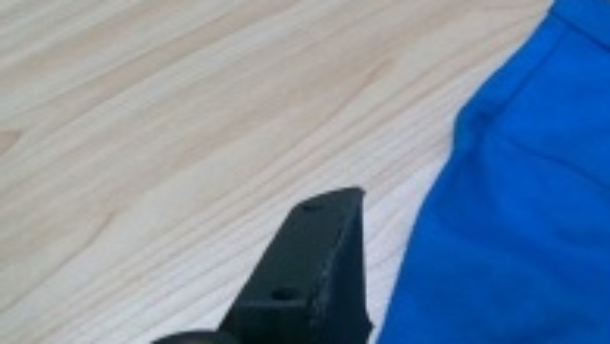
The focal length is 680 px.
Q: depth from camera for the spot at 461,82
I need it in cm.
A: 24.7 cm.
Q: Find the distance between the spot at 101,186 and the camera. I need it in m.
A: 0.263 m.
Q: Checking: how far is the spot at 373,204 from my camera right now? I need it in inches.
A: 8.9 in.
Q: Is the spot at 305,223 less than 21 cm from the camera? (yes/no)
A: Yes.
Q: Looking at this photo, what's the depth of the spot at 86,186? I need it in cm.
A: 26.5 cm.
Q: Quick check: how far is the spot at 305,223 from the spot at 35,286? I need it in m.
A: 0.168 m.
